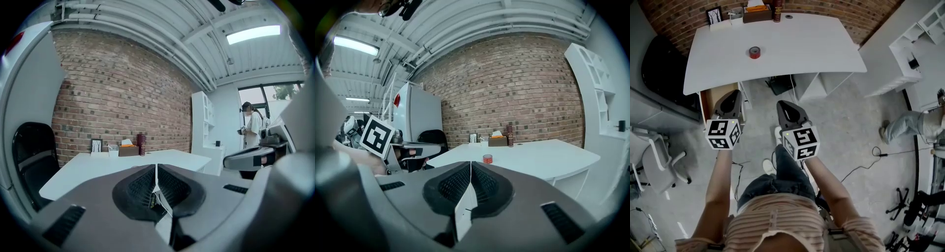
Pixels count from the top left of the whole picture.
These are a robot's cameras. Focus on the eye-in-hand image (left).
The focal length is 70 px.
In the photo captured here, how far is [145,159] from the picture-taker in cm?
65.9

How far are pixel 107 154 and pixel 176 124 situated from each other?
1.121 metres

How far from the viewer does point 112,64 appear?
0.695m

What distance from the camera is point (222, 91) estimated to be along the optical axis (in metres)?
1.900

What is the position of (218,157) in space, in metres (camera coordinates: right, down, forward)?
(1.069, 0.534, 1.029)

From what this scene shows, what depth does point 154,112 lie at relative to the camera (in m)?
1.047

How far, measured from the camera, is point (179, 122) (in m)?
1.364

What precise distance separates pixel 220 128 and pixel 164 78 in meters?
2.127

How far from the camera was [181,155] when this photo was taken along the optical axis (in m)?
0.835

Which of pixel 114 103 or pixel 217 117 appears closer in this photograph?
pixel 114 103

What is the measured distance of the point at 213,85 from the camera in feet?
6.124

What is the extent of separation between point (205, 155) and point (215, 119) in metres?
1.450

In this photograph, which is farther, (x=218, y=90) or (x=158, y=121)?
(x=218, y=90)

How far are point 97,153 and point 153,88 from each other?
42.99 inches

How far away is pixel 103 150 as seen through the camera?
25.99 inches

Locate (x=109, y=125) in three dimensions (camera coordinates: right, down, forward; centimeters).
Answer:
(-50.5, -2.0, 71.2)

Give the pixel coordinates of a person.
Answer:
[253,126]

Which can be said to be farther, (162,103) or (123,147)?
(162,103)
